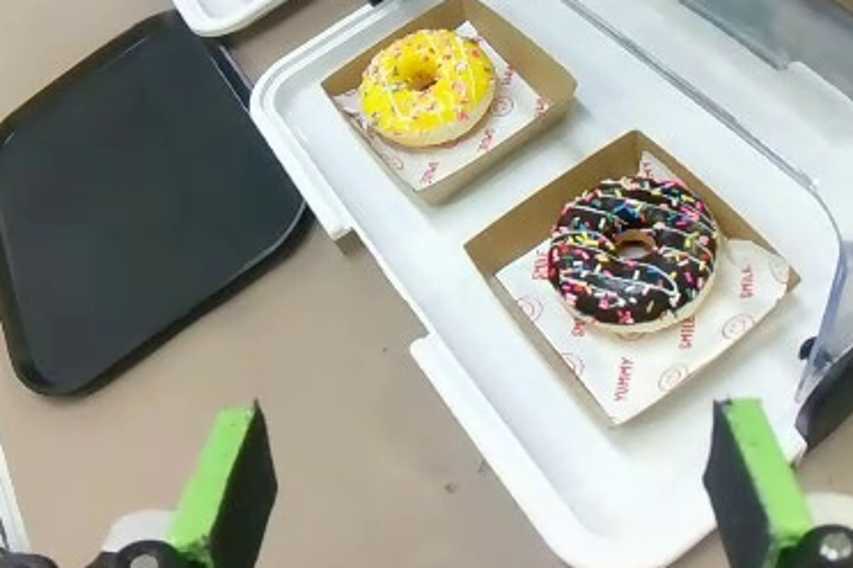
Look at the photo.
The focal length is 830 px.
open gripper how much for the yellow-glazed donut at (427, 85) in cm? 9.3 cm, roughly.
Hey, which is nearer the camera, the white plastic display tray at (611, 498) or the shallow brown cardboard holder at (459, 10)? The white plastic display tray is nearer the lens.
